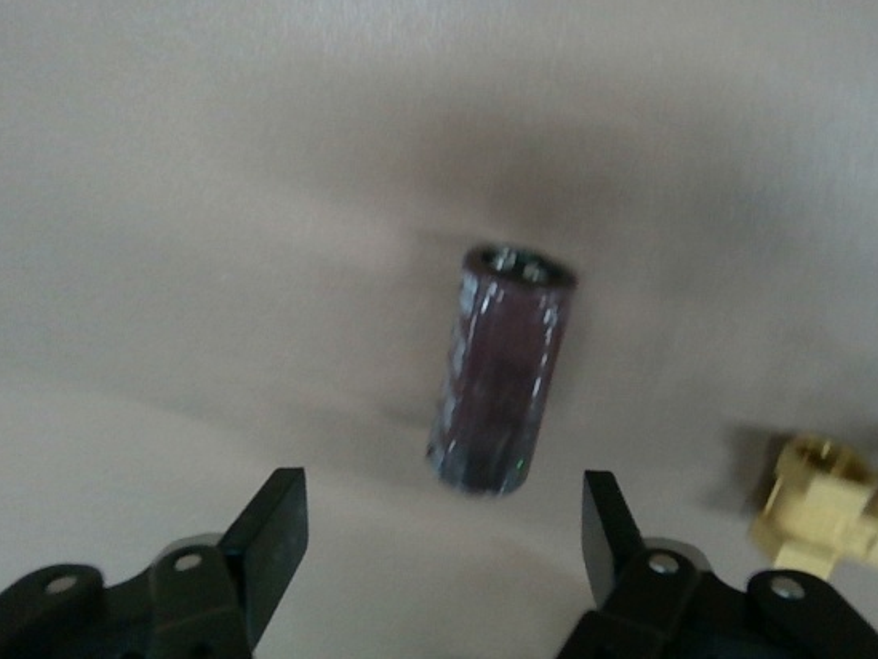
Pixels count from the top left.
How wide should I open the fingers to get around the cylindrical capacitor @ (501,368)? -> My estimate is 2.7 cm.
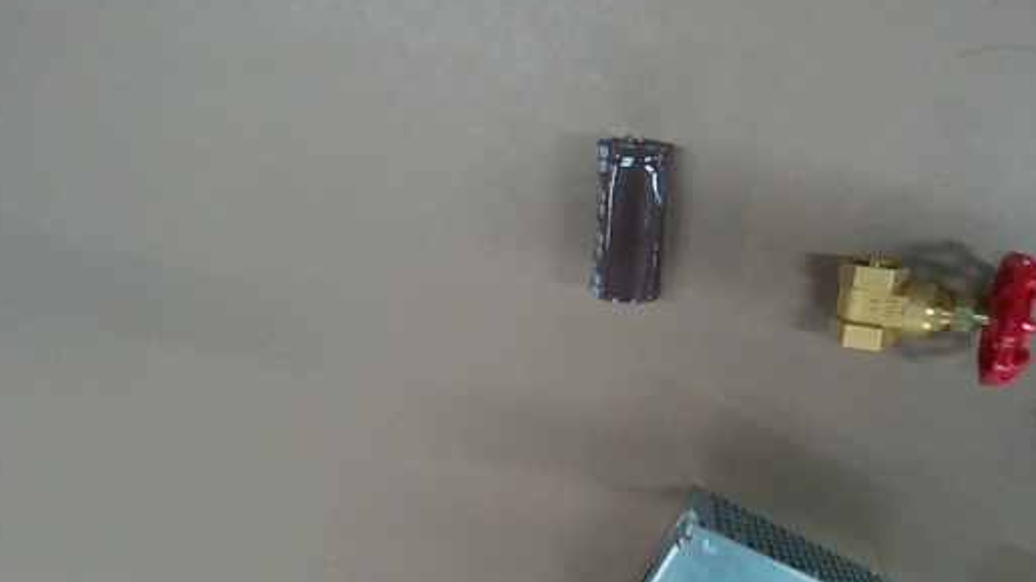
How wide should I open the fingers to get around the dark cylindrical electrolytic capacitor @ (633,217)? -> My estimate is 2.7 cm.
